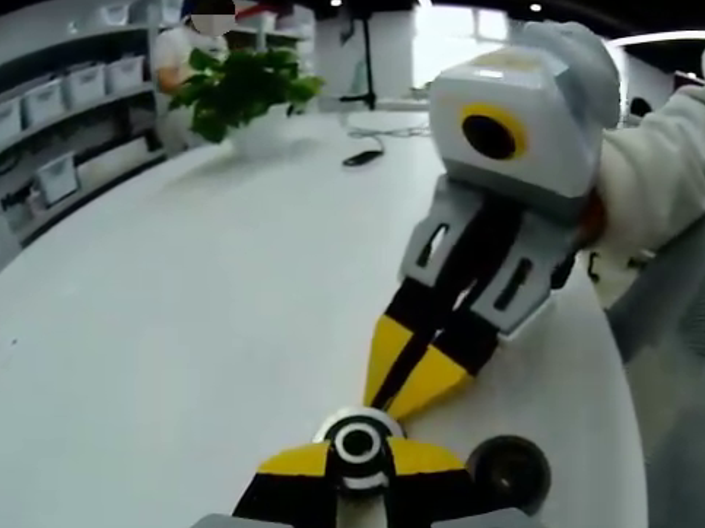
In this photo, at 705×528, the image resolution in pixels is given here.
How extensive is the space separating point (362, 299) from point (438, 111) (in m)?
0.147

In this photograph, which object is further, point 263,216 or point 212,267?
point 263,216

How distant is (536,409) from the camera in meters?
0.136

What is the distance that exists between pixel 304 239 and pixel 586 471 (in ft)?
0.990

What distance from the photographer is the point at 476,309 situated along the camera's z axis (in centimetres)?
12.6

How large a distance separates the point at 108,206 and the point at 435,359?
83.0 centimetres

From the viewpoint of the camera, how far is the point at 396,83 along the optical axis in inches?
171.35

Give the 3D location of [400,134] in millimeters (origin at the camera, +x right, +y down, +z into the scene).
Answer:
(140, -386, 858)

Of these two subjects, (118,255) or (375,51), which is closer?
(118,255)

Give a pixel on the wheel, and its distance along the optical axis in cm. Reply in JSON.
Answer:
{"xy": [358, 442], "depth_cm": 11.7}

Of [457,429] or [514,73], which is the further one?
[457,429]

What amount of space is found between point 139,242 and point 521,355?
18.00 inches

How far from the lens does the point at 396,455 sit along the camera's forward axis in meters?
0.086

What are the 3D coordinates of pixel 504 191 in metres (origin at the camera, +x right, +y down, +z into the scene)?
(0.071, -0.036, 0.132)

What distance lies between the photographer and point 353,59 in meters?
3.923

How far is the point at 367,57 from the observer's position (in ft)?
5.653

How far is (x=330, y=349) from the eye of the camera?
0.187 metres

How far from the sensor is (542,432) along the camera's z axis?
12.4 cm
